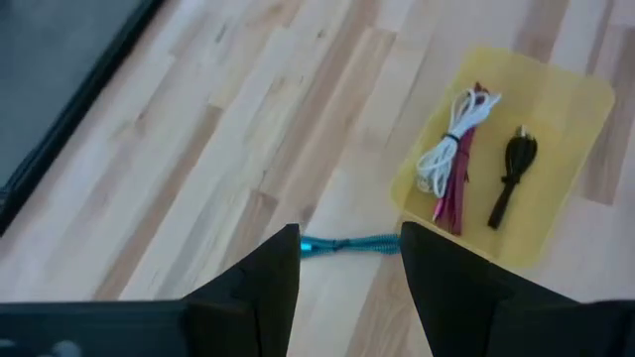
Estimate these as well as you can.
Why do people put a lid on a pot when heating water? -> A lid keeps the heat in, so the water boils faster.
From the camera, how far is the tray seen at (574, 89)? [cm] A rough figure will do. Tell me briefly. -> Roughly 29 cm.
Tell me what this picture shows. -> A black gripper is over a wooden table with a teal bundled cable between its fingers, next to a yellow tray holding white, dark pink and black bundled cables.
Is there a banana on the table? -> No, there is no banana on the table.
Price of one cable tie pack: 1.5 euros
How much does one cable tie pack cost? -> 1.5 euros
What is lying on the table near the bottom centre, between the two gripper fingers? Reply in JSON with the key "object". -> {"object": "teal bundled cable"}
